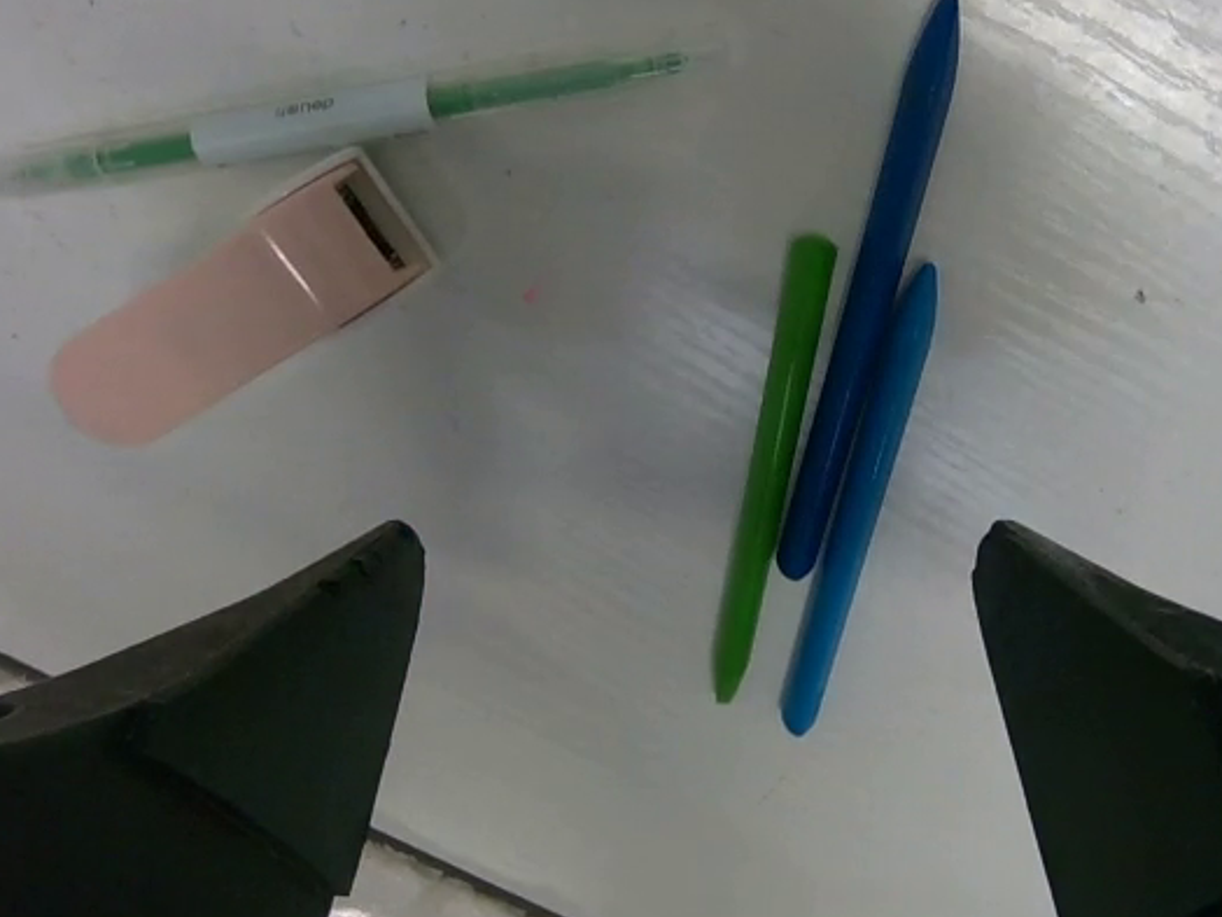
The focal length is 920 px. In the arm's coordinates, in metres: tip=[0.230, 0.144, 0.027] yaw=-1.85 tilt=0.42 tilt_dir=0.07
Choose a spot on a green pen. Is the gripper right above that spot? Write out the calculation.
Green pen: pixel (815, 253)
Spot straight below the gripper: (729, 423)
Offset right in the image ≈ 0.016 m
Offset up in the image ≈ 0.036 m
Image right, in the arm's axes = (cos(yaw), sin(yaw)) = (cos(-1.85), sin(-1.85)) = (-0.276, -0.961)
Image up, in the arm's axes = (-sin(yaw), cos(yaw)) = (0.961, -0.276)
Move = offset right · image right + offset up · image up = 0.016 · (-0.276, -0.961) + 0.036 · (0.961, -0.276) = (0.030, -0.025) m
Goal = tip + move = (0.230, 0.144) + (0.030, -0.025) = (0.260, 0.119) m
Distance to move = √(0.030² + (-0.025)²) = 0.039 m
Lined up (within 0.02 m)? 0.039 ≥ 0.02, so no
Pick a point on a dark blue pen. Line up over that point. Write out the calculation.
Dark blue pen: pixel (926, 87)
Spot straight below the gripper: (729, 423)
Offset right in the image ≈ 0.033 m
Offset up in the image ≈ 0.066 m
Image right, in the arm's axes = (cos(yaw), sin(yaw)) = (cos(-1.85), sin(-1.85)) = (-0.276, -0.961)
Image up, in the arm's axes = (-sin(yaw), cos(yaw)) = (0.961, -0.276)
Move = offset right · image right + offset up · image up = 0.033 · (-0.276, -0.961) + 0.066 · (0.961, -0.276) = (0.054, -0.050) m
Goal = tip + move = (0.230, 0.144) + (0.054, -0.050) = (0.284, 0.094) m
Distance to move = √(0.054² + (-0.050)²) = 0.074 m
Already lined up (within 0.02 m)? 0.074 ≥ 0.02, so no
